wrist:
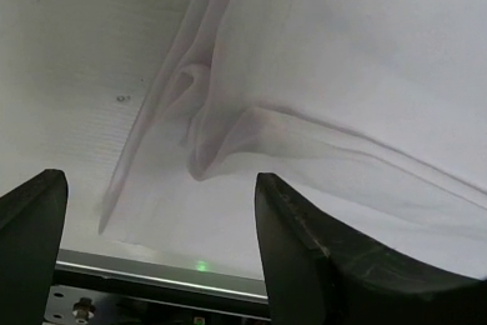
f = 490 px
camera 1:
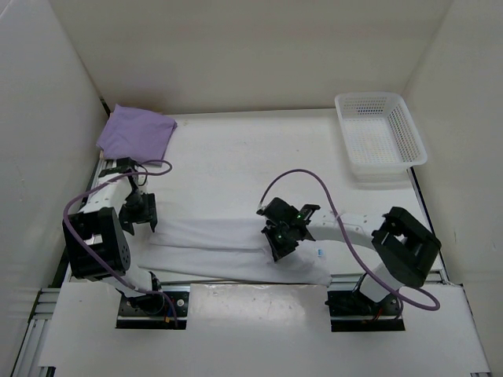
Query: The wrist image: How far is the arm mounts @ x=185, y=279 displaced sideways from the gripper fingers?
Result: 11 millimeters right
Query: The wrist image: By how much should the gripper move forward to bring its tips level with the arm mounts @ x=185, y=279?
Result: approximately 36 millimeters
